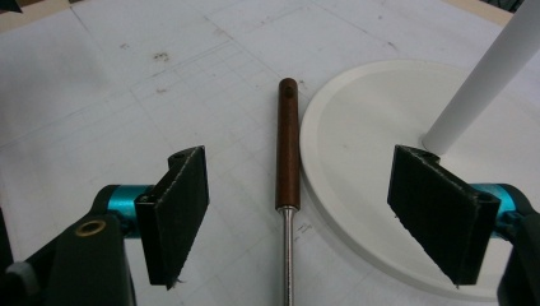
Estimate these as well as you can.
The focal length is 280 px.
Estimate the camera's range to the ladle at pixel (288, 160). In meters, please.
That's 0.202 m.
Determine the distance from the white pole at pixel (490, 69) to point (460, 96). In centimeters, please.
2.3 cm
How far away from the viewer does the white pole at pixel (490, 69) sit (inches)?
Roughly 5.9 in.
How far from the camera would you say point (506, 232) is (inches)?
The depth is 2.7 in.
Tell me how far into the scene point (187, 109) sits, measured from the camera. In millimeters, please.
256 mm, roughly.
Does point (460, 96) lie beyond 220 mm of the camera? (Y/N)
N
